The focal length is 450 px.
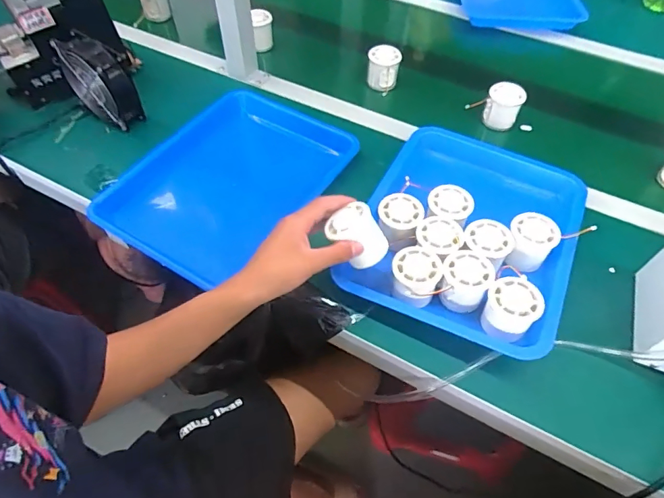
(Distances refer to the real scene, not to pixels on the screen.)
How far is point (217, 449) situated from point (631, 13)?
1307 millimetres

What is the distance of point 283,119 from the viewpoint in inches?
28.31

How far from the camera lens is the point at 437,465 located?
42.93 inches

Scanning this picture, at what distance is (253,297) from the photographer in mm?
470

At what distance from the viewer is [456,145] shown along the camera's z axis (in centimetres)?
69.5

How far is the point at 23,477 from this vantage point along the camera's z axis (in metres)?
0.299

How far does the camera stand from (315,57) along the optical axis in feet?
3.099

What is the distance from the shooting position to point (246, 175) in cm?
71.1

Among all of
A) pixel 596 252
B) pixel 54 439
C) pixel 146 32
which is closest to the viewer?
pixel 54 439

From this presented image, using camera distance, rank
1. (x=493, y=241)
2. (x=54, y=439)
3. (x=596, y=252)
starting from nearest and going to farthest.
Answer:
(x=54, y=439), (x=493, y=241), (x=596, y=252)

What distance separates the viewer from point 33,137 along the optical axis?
0.707 metres

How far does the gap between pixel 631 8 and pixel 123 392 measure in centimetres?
134.7

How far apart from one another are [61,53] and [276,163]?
355mm

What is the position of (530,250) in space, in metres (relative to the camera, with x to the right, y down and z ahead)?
(0.242, 0.002, 0.547)

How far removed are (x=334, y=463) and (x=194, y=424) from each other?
1.850 feet

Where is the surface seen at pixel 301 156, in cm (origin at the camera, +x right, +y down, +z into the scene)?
(-4.8, -14.7, 71.3)

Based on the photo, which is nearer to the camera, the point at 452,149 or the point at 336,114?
the point at 452,149

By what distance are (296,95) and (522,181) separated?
415 millimetres

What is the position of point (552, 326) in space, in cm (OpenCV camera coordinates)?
(24.4, 8.5, 49.5)

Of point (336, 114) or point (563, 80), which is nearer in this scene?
point (336, 114)

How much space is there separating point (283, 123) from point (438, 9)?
1.825ft

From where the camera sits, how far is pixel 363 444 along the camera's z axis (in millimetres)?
1114

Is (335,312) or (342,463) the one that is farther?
(342,463)
